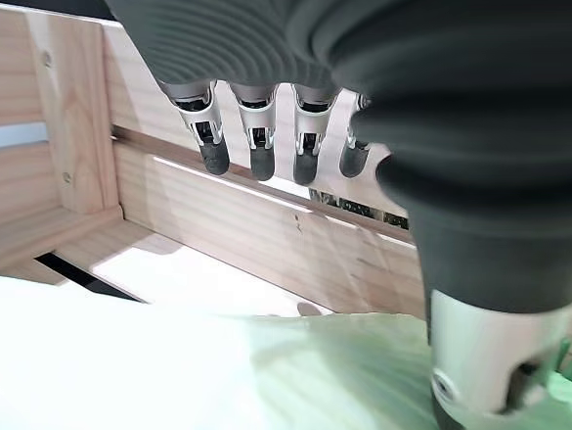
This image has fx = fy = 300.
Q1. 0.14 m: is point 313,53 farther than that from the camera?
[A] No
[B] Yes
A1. [A]

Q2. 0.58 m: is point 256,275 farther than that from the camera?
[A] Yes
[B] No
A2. [B]

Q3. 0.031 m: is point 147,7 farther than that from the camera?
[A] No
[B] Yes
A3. [B]

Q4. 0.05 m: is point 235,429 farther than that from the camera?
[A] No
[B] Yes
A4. [B]

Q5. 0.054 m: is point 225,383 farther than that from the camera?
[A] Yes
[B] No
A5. [A]

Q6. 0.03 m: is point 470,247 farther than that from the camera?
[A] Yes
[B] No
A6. [A]

